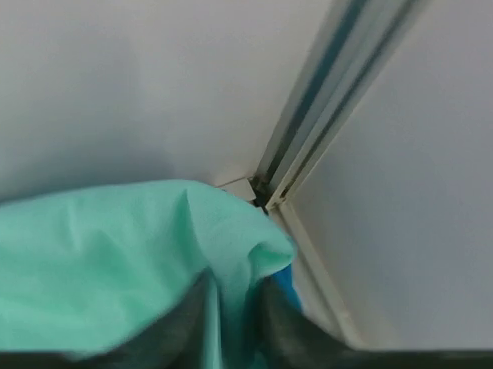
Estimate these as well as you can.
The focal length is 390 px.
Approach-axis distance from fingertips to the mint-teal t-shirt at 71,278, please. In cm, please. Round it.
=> Approx. 3 cm
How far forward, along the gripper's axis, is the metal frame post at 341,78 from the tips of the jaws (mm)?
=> Approx. 122 mm
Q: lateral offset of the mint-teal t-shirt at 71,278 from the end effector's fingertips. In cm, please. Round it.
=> 8 cm left
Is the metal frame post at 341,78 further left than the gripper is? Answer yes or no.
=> No
